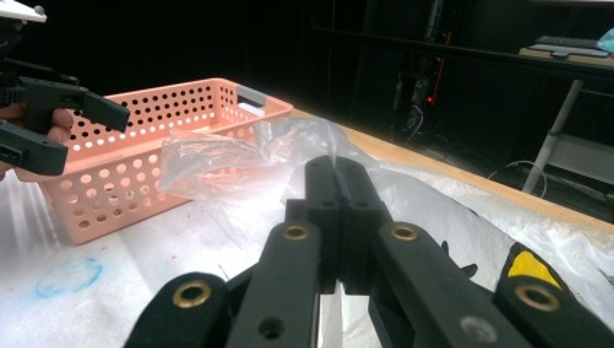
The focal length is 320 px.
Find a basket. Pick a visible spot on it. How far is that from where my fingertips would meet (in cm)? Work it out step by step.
Where the fingertips would meet: at (331, 192), depth ≈ 11.2 cm
Basket: at (103, 196), depth ≈ 30.1 cm
Forward = object depth - fingertip depth = 30.1 - 11.2 = 18.9 cm
Right of the fingertips ≈ -20.4 cm
Down from the fingertips ≈ 1.5 cm
Distance = √(forward² + right² + down²) = √(18.9² + (-20.4)² + 1.5²) = 27.8 cm
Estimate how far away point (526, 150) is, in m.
1.493
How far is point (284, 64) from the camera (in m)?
1.540
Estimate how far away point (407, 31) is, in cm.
164.8
